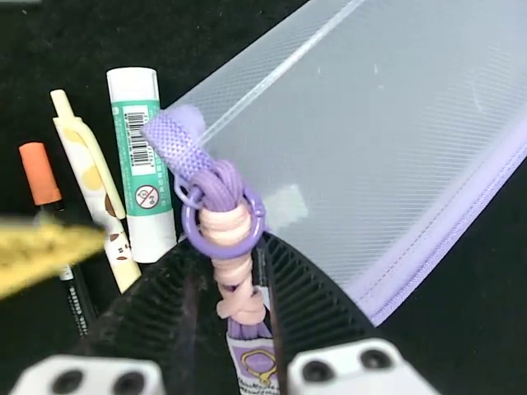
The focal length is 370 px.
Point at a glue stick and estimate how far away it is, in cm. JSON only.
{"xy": [132, 85], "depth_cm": 15.6}
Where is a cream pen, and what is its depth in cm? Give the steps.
Location: (79, 143)
Edge pixels: (82, 194), (113, 181)
Size in the image = √((113 - 82)² + (194 - 181)²) = 34 px
Real size ≈ 1.4 cm
Depth = focal length × real size / size in the image = 370 × 1.4 / 34 = 15.2 cm
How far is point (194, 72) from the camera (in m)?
0.175
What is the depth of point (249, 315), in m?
0.109
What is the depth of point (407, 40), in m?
0.179
